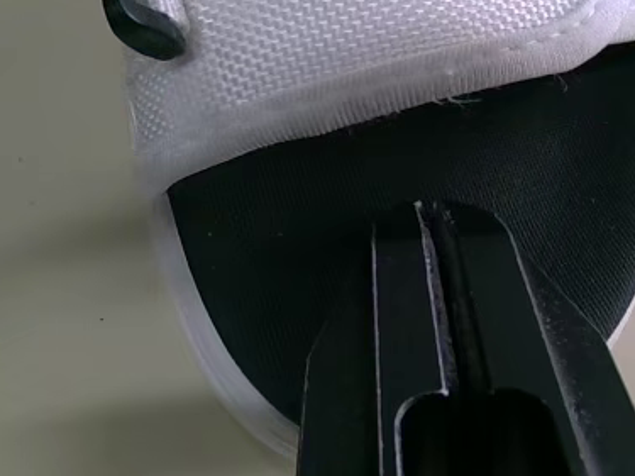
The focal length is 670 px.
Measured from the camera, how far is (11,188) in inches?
5.07

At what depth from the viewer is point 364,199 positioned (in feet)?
0.329

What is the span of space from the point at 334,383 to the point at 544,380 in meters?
0.020

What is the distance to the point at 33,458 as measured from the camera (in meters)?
0.118

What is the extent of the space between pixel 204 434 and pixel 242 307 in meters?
0.026

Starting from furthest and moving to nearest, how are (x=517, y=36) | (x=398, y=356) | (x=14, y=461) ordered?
1. (x=14, y=461)
2. (x=517, y=36)
3. (x=398, y=356)

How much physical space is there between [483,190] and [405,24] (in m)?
0.030

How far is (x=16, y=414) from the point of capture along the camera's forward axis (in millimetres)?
120

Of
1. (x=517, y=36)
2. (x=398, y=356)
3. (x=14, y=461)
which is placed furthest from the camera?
(x=14, y=461)

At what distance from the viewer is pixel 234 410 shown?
0.111 metres

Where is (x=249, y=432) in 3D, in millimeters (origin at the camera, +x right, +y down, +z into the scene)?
(-11, 32, 113)

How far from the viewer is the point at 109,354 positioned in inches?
4.76

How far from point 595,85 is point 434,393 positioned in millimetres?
65

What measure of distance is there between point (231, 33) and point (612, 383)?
64 mm

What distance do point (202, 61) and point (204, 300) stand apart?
37 mm

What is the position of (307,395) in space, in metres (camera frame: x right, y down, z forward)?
(-0.001, 0.015, 0.064)

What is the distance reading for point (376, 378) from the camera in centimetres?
6.3

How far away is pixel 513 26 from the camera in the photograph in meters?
0.086

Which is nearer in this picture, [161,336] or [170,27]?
[170,27]

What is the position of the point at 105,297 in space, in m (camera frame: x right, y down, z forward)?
(-0.038, 0.010, 0.123)

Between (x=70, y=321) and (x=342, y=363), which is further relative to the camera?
(x=70, y=321)

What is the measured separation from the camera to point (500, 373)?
6.1 cm
